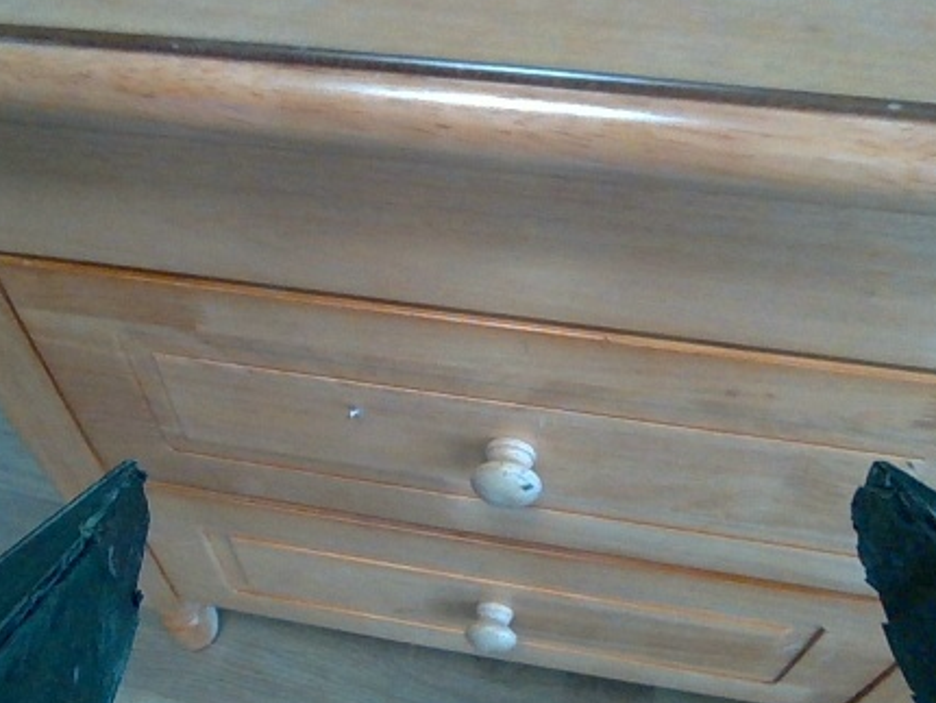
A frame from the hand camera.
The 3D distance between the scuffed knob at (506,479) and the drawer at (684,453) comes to 0.06 m.
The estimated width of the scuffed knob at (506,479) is 0.02 m.
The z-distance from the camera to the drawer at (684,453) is 0.30 m.
